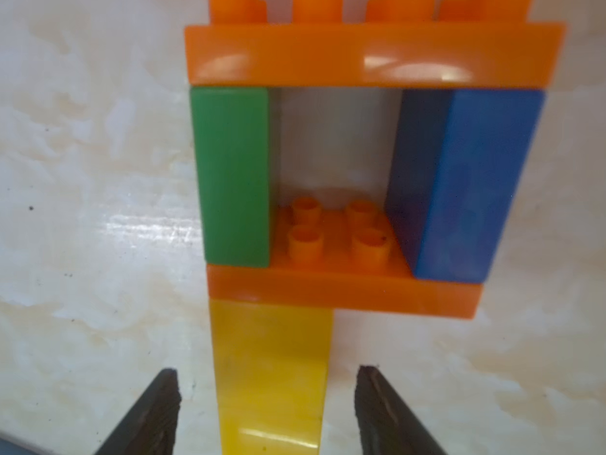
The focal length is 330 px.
Input: What would you say the width of the green brick at <234, 128> is?
Output: ~1.6 centimetres
Input: How long do you think the green brick at <234, 128> is?
Output: ~3.8 centimetres
Input: Q: distance between the green brick at <234, 128> and the top orange brick at <477, 47>?
Output: ~4.5 centimetres
Input: What depth does the camera see the blue brick at <464, 134> at?
Output: ~6.1 centimetres
